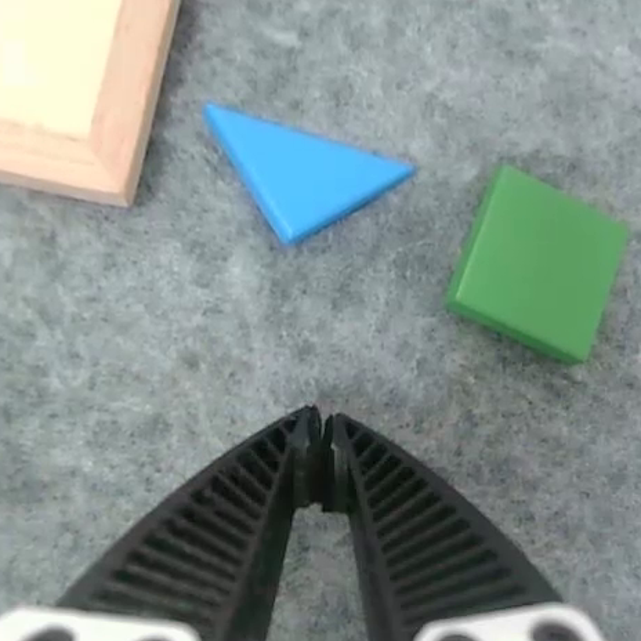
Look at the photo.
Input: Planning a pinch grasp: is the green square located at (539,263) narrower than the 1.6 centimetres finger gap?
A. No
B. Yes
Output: A. No
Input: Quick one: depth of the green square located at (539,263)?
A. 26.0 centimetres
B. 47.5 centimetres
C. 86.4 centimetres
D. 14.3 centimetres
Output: D. 14.3 centimetres
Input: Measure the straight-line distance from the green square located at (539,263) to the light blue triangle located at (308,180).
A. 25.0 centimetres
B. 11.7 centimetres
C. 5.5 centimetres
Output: C. 5.5 centimetres
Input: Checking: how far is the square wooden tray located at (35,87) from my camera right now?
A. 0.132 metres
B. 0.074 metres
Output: A. 0.132 metres
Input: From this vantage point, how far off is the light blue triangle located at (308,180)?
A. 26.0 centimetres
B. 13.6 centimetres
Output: B. 13.6 centimetres
